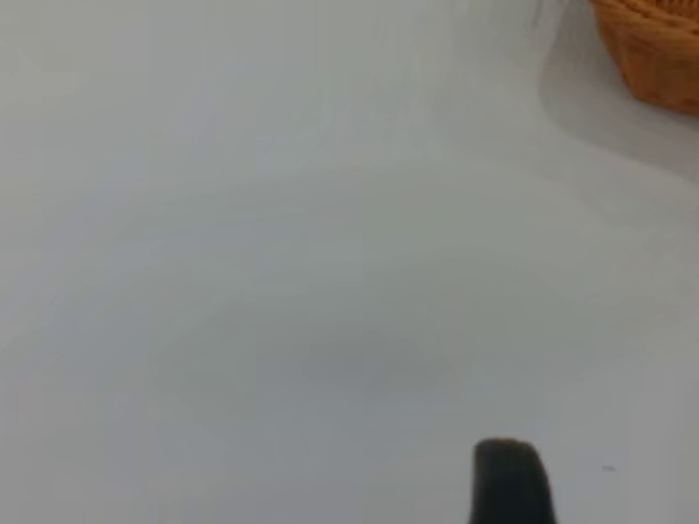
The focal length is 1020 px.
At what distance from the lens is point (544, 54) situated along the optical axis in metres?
0.583

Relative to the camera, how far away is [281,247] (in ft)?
1.745

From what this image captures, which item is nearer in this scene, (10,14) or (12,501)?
(12,501)

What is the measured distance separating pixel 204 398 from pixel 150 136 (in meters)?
0.159

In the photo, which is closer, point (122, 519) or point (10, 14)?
point (122, 519)

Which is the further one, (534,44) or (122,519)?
(534,44)

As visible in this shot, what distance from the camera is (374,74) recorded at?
58.2 cm

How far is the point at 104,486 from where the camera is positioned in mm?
476

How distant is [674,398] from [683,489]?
0.145 feet

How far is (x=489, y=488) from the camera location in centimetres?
11.1

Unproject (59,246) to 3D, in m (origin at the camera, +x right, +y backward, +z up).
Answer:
(-0.151, -0.537, 0.008)

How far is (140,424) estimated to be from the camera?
1.607ft

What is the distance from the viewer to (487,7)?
0.600m

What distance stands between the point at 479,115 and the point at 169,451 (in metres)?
0.245

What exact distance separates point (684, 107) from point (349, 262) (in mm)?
197

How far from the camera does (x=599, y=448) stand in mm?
474

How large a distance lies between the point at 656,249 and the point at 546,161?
0.248 ft

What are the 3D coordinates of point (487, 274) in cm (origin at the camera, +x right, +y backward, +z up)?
(7.1, -51.9, -0.6)

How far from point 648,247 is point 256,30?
0.839ft

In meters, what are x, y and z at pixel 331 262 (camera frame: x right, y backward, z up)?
(-0.009, -0.526, 0.000)

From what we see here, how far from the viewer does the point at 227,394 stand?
0.495 metres
